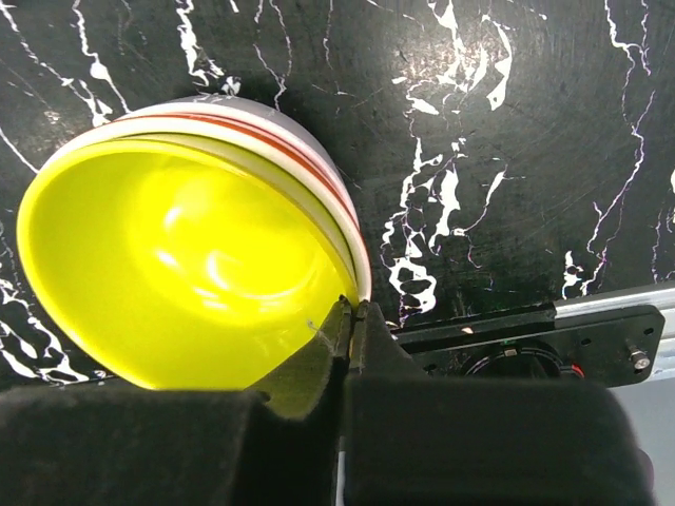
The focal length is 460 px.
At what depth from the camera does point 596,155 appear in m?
0.214

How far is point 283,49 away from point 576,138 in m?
0.140

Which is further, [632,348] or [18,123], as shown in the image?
[632,348]

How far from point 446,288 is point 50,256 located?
0.627 feet

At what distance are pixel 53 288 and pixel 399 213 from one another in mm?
151

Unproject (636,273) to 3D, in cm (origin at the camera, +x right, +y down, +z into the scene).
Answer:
(17.8, 1.2, 25.6)

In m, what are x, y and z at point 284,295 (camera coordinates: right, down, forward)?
(-0.024, 0.020, 0.213)

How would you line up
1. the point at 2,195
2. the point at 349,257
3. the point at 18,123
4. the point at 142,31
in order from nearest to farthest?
the point at 349,257
the point at 142,31
the point at 18,123
the point at 2,195

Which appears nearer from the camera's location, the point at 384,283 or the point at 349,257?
the point at 349,257

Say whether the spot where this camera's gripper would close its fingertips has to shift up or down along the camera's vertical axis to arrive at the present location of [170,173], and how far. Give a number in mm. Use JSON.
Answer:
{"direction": "up", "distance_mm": 51}

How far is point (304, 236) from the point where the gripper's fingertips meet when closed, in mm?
62

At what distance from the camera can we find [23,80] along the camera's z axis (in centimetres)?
20.2

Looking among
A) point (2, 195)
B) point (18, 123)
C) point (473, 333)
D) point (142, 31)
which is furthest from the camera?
point (473, 333)

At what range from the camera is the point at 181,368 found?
0.195 meters

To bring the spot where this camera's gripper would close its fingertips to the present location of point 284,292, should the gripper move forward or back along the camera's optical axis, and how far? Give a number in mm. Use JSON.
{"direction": "forward", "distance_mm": 64}

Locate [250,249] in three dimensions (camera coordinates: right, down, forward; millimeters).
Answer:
(-38, -2, 210)

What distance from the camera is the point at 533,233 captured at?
0.792 ft

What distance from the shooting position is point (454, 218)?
0.236m

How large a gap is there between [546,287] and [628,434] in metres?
0.255

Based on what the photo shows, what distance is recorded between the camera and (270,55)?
0.633 ft

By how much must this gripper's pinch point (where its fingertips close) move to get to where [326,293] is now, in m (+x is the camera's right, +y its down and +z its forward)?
(-0.010, -0.002, 0.049)

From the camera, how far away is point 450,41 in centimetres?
18.7

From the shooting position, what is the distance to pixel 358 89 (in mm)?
199

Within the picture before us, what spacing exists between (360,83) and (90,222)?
120 millimetres

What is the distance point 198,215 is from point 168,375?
0.222ft

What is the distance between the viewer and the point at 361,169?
0.727ft

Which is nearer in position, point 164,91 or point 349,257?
point 349,257
